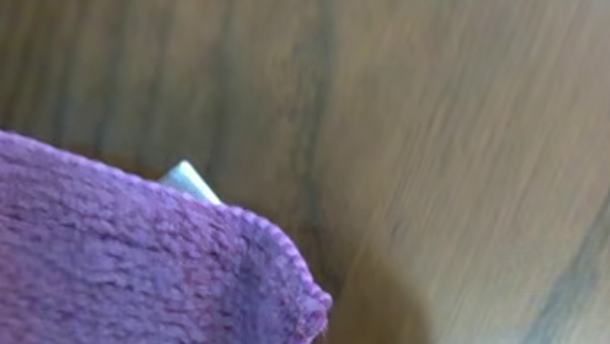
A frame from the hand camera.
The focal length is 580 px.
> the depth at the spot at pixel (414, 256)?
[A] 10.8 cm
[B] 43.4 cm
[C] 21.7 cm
A
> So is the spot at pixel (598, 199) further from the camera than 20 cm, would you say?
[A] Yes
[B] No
B
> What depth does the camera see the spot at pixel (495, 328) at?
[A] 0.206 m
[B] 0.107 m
B
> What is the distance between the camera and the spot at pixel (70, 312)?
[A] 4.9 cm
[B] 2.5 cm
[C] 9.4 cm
C
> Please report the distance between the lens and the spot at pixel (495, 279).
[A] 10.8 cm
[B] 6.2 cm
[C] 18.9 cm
A
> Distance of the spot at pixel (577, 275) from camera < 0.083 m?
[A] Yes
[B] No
B
